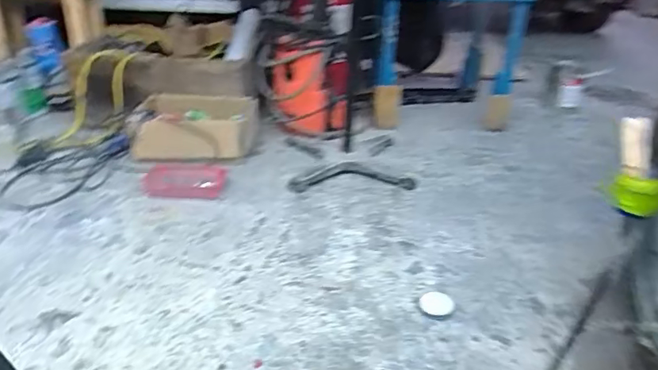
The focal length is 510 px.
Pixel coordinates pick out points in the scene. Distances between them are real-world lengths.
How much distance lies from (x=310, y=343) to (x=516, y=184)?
918 mm

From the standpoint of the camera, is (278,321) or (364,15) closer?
(278,321)

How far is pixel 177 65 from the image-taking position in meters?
1.76

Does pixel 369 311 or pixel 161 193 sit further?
pixel 161 193

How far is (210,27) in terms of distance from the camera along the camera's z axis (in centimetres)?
224.9

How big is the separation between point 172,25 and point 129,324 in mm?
1519

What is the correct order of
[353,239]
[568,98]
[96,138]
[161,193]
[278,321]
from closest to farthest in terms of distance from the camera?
[278,321], [353,239], [161,193], [96,138], [568,98]

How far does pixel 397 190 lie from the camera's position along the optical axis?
5.141 feet

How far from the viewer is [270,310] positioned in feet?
3.56

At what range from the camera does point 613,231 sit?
4.433 ft

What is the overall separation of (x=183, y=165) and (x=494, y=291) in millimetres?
985

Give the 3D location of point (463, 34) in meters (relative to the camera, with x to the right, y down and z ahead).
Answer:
(0.731, -0.818, 2.783)

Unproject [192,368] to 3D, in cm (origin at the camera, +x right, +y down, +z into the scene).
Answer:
(-25.4, 33.9, 94.9)

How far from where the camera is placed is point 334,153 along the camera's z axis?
166.8cm

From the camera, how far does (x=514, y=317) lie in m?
1.09

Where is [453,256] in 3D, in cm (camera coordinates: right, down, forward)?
(31.0, 17.8, 127.2)

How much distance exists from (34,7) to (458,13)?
6.438 feet

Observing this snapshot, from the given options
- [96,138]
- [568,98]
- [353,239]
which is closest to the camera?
[353,239]

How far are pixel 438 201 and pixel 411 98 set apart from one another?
0.86 m

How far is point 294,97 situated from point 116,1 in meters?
1.01

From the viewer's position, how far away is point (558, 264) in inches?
49.17

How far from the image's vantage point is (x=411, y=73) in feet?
8.45

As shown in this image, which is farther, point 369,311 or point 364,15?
point 364,15
